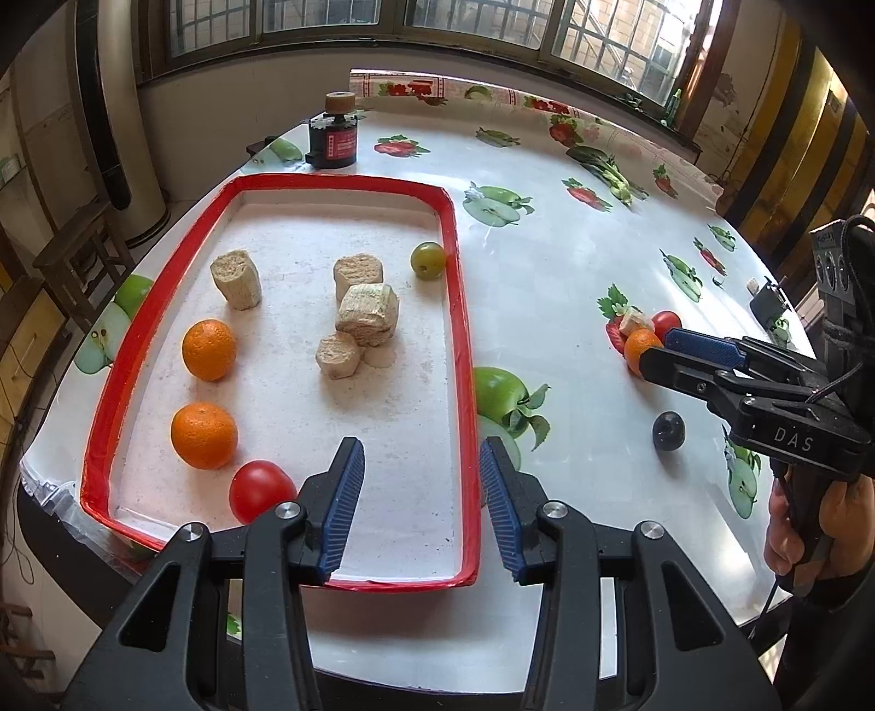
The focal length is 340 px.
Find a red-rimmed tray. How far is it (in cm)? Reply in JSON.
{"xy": [458, 307], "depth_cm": 20.6}
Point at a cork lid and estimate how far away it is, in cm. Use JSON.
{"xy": [340, 103], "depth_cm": 28.3}
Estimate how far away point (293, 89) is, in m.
1.041
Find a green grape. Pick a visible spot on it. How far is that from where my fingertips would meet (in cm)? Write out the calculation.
Where the fingertips would meet: pixel (420, 446), depth ≈ 13.1 cm
Green grape: pixel (428, 261), depth ≈ 23.2 cm
Forward = object depth − fingertip depth = 23.2 − 13.1 = 10.1 cm
Right of the fingertips ≈ 0.6 cm
Down from the fingertips ≈ -10.3 cm
Straight-line distance = √(forward² + right² + down²) = √(10.1² + 0.6² + (-10.3)²) = 14.4 cm
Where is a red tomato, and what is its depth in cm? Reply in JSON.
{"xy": [261, 490], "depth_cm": 12.6}
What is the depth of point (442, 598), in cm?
13.3
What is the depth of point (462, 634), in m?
0.122
